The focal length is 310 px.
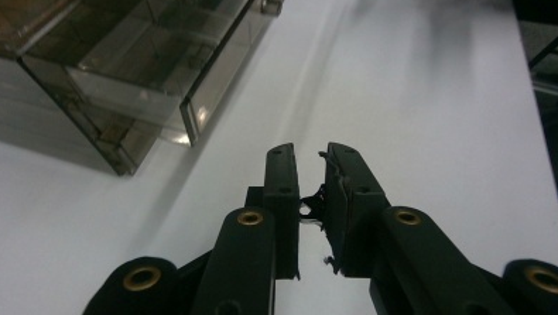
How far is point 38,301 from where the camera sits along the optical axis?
176mm

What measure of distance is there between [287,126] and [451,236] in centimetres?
13.8

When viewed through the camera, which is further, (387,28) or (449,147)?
(387,28)

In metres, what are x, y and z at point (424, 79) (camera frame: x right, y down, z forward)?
(0.131, -0.070, 0.273)

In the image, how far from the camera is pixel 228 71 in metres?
0.167

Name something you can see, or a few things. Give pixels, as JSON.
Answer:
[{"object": "box", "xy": [125, 75]}]

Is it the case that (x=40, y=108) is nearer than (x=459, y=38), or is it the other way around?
(x=40, y=108)

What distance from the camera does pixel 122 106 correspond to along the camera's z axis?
148 mm

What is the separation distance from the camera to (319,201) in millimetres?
94

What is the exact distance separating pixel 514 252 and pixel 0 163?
0.359 meters

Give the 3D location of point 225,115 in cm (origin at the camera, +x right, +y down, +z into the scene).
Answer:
(-4.4, -3.4, 25.0)

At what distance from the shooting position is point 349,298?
0.580 feet

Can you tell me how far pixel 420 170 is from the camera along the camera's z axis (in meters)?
0.223

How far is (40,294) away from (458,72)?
35.7 centimetres

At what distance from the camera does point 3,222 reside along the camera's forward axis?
0.200m

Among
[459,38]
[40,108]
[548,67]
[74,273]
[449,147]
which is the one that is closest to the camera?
[40,108]

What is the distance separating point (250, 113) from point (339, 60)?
0.104m

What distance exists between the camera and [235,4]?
30.9 cm
